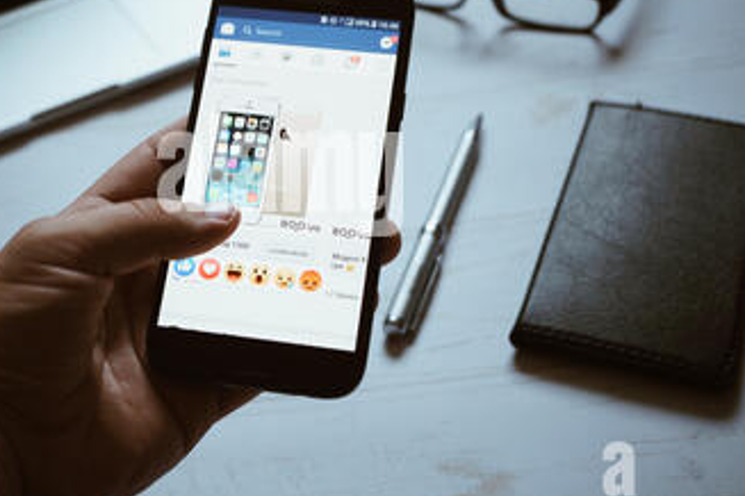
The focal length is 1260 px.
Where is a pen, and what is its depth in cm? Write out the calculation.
Position in the image: (431, 240)
Endpoints: (397, 333), (481, 114)
Apparent size = sqrt((481 - 397)**2 + (333 - 114)**2) = 235 px
Actual size ~ 10.1 cm
Depth = focal length * actual size / apparent size = 1260 * 10.1 / 235 = 54.2 cm
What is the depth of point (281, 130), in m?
0.536
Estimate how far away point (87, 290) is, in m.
0.498
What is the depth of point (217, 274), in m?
0.525
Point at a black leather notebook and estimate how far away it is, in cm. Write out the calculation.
Position in the image: (652, 242)
Endpoints: (604, 358), (705, 119)
Apparent size = sqrt((705 - 604)**2 + (358 - 119)**2) = 259 px
Actual size ~ 10.9 cm
Depth = focal length * actual size / apparent size = 1260 * 10.9 / 259 = 53.0 cm
